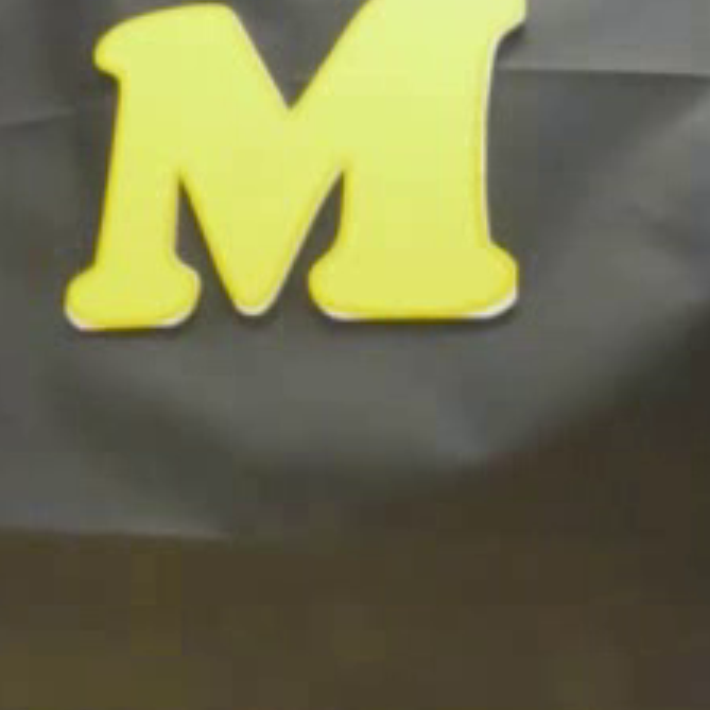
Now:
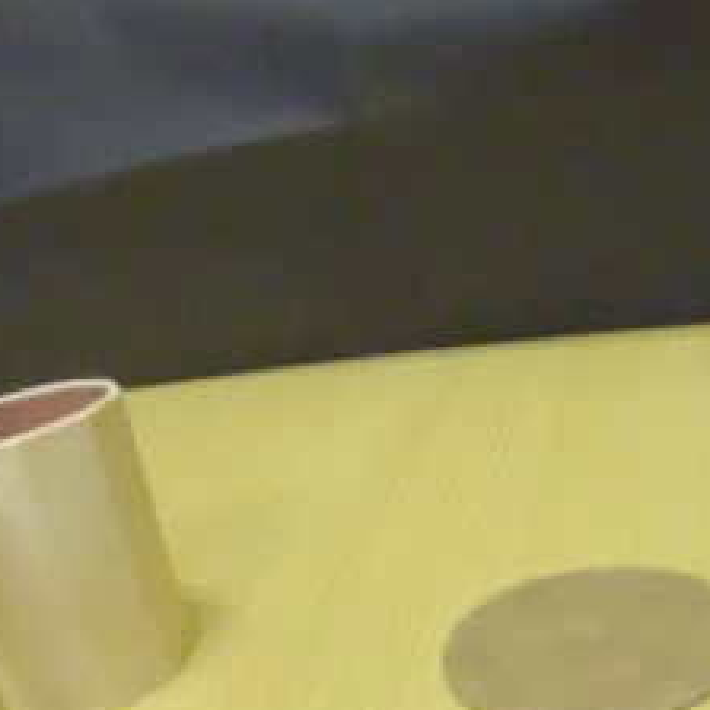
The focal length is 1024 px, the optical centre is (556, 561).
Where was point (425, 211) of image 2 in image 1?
[286, 622]
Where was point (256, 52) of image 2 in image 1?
[166, 449]
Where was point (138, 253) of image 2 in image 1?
[29, 604]
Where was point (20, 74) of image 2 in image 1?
out of view
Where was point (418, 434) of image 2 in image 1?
out of view
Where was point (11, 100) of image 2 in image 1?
out of view
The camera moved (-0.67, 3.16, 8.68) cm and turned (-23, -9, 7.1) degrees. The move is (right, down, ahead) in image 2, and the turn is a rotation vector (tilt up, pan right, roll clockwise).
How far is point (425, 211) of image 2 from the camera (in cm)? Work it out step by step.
In image 1: (286, 622)
Lens distortion: too large to triangulate
Depth ≈ 61.6 cm
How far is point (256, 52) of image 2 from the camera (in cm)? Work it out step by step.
In image 1: (166, 449)
Lens distortion: too large to triangulate
Depth ≈ 56.6 cm
